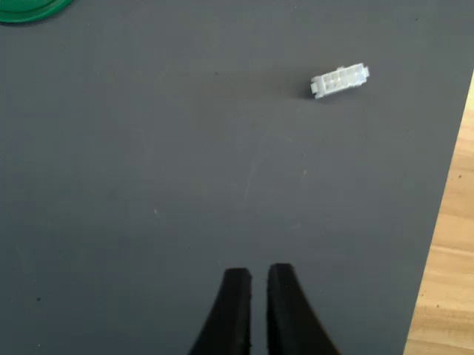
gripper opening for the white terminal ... 0.4 inches
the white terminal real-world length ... 1.2 inches
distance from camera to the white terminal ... 9.4 inches
